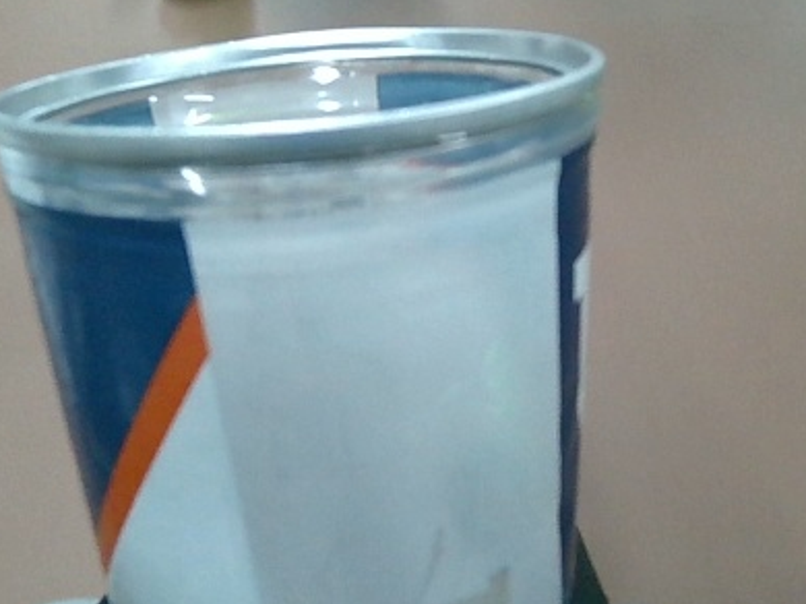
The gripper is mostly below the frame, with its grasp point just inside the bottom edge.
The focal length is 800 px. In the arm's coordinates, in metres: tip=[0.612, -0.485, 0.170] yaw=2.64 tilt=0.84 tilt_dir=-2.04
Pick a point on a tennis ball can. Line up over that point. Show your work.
Tennis ball can: pixel (306, 247)
Where the gripper would land: below the image
Gap right in the image ≈ 0.005 m
Gap up in the image ≈ -0.015 m (measured in the arm's xy plane; from this camera angle, the point appears above the landing spot)
Image right, in the arm's axes = (cos(yaw), sin(yaw)) = (cos(2.64), sin(2.64)) = (-0.877, 0.481)
Image up, in the arm's axes = (-sin(yaw), cos(yaw)) = (-0.481, -0.877)
Move = gap right × image right + gap up × image up = 0.005 × (-0.877, 0.481) + (-0.015) × (-0.481, -0.877) = (0.003, 0.016) m
Goal = tip + move = (0.612, -0.485) + (0.003, 0.016) = (0.615, -0.469) m
Distance to move = √(0.003² + 0.016²) = 0.016 m
Lined up before moving (within 0.02 m)? 0.016 < 0.02, so yes
